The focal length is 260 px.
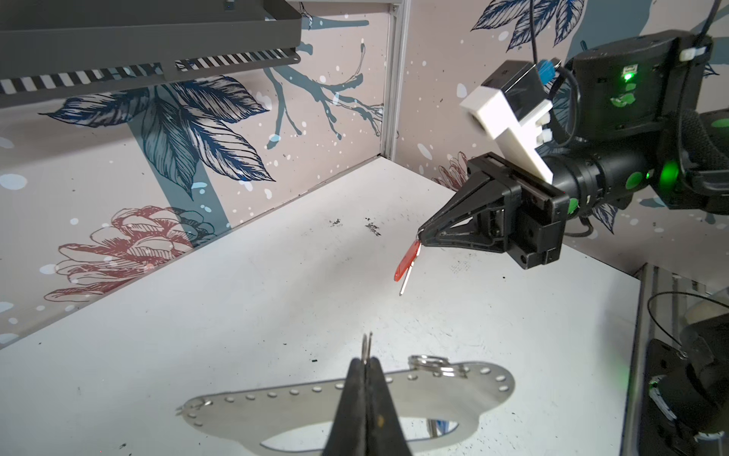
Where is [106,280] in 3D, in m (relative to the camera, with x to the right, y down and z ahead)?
(-0.486, 0.104, 0.486)

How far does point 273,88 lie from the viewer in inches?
22.54

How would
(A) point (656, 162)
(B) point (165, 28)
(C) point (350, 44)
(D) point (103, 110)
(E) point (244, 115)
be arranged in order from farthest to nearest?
1. (C) point (350, 44)
2. (E) point (244, 115)
3. (D) point (103, 110)
4. (B) point (165, 28)
5. (A) point (656, 162)

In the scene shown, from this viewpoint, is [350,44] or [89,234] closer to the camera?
[89,234]

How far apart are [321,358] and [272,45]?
44.6 centimetres

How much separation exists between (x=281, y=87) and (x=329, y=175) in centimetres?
27.8

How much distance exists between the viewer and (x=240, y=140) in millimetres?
568

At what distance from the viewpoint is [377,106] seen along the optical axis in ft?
2.70

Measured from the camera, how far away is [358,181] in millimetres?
766

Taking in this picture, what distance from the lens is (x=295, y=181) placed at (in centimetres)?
71.9

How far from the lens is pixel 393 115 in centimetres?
85.2

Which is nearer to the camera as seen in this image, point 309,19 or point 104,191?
point 104,191

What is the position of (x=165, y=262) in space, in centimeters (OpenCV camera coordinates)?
(-42.2, 8.1, 54.8)

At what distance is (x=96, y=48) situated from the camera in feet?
0.84

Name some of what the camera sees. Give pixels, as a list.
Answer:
- keyring (438, 364)
- red-tagged key (406, 265)

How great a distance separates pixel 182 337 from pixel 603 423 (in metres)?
0.62

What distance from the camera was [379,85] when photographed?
791mm

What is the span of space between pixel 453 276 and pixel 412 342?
0.536 ft
